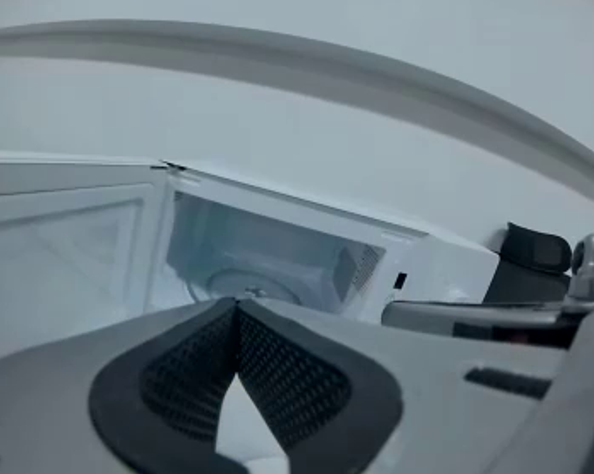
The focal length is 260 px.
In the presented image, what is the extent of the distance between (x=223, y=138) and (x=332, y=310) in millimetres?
797

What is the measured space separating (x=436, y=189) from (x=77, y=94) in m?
1.75

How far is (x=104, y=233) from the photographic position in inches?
8.17

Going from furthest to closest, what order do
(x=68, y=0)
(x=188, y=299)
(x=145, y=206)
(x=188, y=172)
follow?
(x=68, y=0)
(x=188, y=299)
(x=188, y=172)
(x=145, y=206)

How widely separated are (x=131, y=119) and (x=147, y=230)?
982mm

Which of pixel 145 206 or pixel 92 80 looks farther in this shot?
pixel 92 80

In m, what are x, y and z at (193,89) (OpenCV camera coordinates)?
(-0.418, -0.613, 0.888)

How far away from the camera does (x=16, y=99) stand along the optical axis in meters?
0.81

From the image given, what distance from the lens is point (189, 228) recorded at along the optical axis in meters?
0.49

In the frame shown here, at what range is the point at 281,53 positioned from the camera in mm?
862

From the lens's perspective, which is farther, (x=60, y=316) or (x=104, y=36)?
(x=104, y=36)

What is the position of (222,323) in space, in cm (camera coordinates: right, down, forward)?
(-2.9, 3.6, 10.1)

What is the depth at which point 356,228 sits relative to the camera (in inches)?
12.50

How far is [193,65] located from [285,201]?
0.96 metres

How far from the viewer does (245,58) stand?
2.831 ft

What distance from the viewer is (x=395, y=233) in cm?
32.1

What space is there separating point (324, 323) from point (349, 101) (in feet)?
3.35

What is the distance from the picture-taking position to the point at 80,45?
0.77 meters

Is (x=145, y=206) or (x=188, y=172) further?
(x=188, y=172)

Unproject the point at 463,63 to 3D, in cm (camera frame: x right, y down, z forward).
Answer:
(64.4, -58.0, 75.6)

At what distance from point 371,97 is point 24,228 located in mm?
1094

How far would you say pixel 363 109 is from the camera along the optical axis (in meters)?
0.94

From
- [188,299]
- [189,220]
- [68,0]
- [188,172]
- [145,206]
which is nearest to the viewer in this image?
[145,206]
